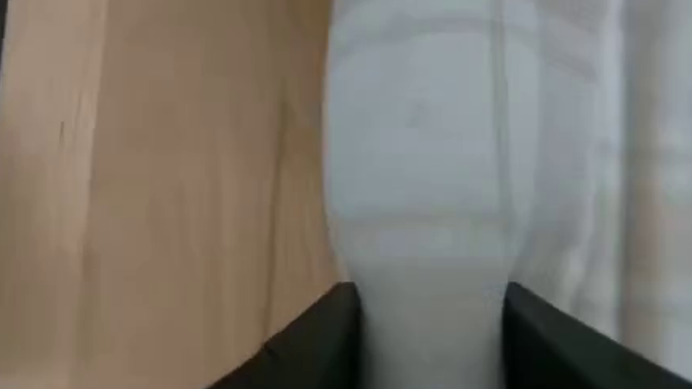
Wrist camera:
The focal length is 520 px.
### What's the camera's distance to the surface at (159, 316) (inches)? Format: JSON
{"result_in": 6.5}

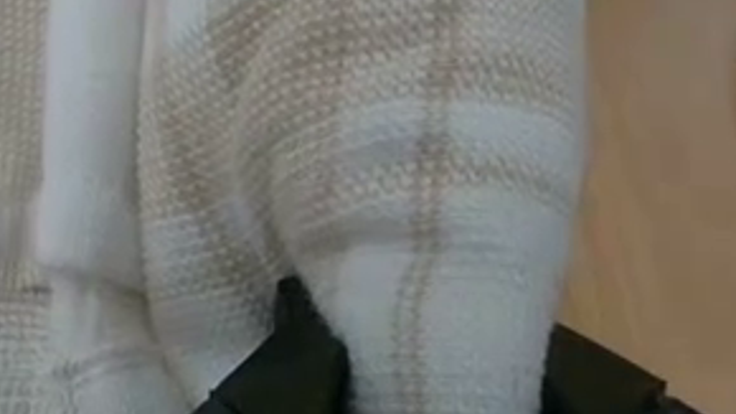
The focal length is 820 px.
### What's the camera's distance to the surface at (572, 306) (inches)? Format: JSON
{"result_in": 5.6}

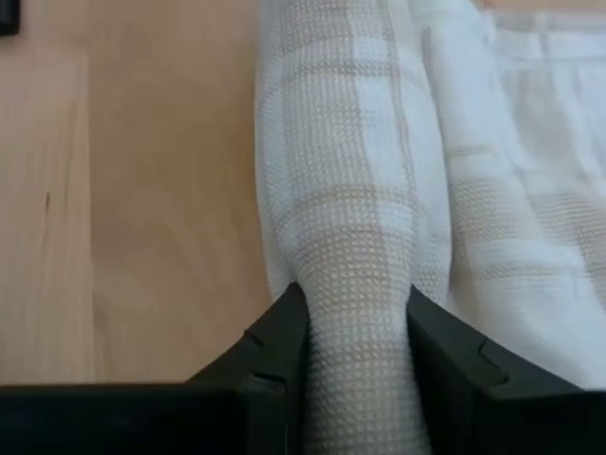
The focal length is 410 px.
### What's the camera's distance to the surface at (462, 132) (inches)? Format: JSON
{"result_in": 5.7}

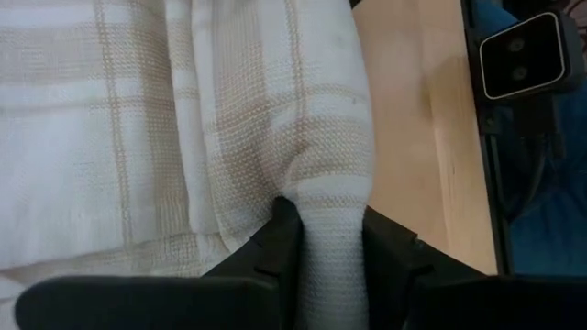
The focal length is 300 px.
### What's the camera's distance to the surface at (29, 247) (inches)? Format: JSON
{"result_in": 3.9}

